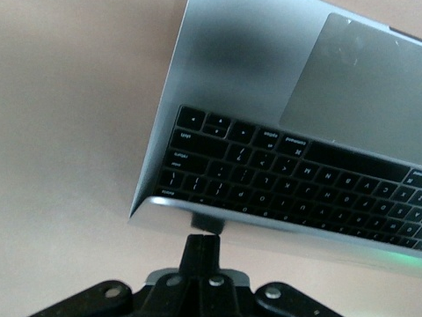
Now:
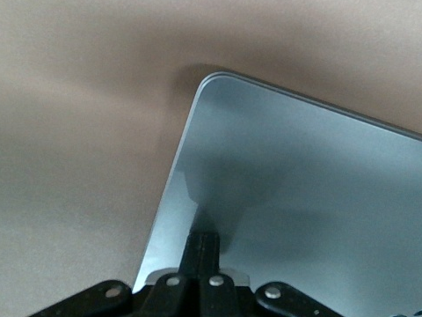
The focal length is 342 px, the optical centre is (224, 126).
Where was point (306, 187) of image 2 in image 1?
[274, 51]
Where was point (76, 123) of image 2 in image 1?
[114, 1]
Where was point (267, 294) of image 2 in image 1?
on the gripper
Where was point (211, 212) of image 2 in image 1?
[208, 71]
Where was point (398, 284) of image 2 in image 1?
[344, 135]
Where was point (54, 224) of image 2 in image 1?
[96, 84]
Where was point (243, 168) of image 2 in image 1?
[231, 35]
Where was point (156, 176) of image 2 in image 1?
[169, 44]
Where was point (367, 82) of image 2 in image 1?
out of view
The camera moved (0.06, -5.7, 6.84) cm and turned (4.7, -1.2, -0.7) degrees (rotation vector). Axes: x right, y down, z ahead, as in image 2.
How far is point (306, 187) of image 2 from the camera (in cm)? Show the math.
Same point in image 1: (274, 51)
Lens distortion: small
With the camera's turn undone = (274, 51) rotated by (-4.7, 1.2, 0.7) degrees = (281, 80)
Parallax in y = 80 − 187 = -107 px
Pixels from centre = 80 − 126 = -46 px
Depth = (focal length × move down − pixels from centre × move ahead) ÷ parallax = (342 × (-5.7) − (-46) × 6.84) ÷ (-107) = (-1949.4 − (-314.64)) ÷ (-107) = -1634.76 ÷ (-107) = 15.3 cm
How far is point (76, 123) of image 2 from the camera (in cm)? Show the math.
Same point in image 1: (114, 1)
Lens distortion: small
With the camera's turn undone = (114, 1) rotated by (-4.7, 1.2, 0.7) degrees = (126, 31)
Parallax in y = 31 − 123 = -92 px
Pixels from centre = 31 − 126 = -95 px
Depth = (focal length × move down − pixels from centre × move ahead) ÷ parallax = (342 × (-5.7) − (-95) × 6.84) ÷ (-92) = (-1949.4 − (-649.8)) ÷ (-92) = -1299.6 ÷ (-92) = 14.1 cm
